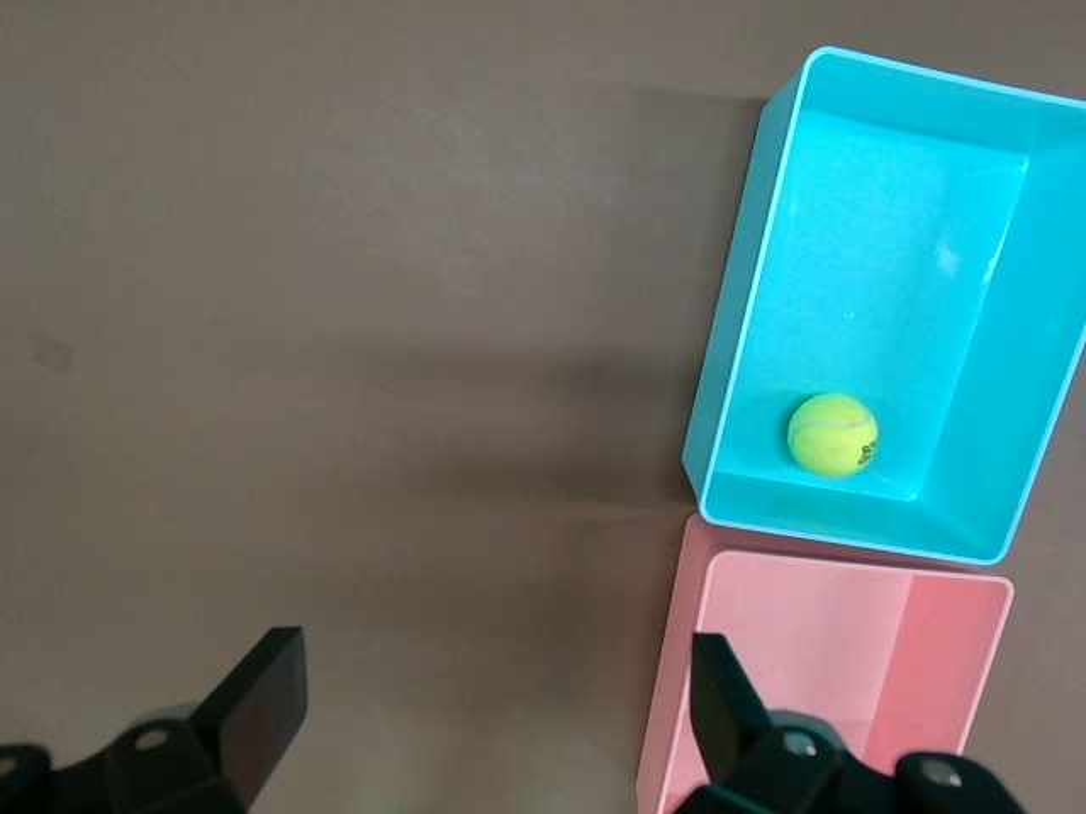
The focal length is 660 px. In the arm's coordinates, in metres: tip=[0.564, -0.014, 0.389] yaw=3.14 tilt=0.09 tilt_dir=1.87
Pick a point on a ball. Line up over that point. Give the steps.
Ball: at (832, 434)
Spot straight below the gripper: (516, 386)
Offset right in the picture ≈ 0.243 m
Offset up in the picture ≈ -0.034 m
Picture right, in the arm's axes = (cos(yaw), sin(yaw)) = (cos(3.14), sin(3.14)) = (-1.000, 0.002)
Picture up, in the arm's axes = (-sin(yaw), cos(yaw)) = (-0.002, -1.000)
Move = offset right × picture right + offset up × picture up = 0.243 × (-1.000, 0.002) + (-0.034) × (-0.002, -1.000) = (-0.243, 0.034) m
Target = tip + move = (0.564, -0.014) + (-0.243, 0.034) = (0.321, 0.020) m
Distance to move = √((-0.243)² + 0.034²) = 0.245 m
Lined up before moving (within 0.02 m)? 0.245 ≥ 0.02, so no
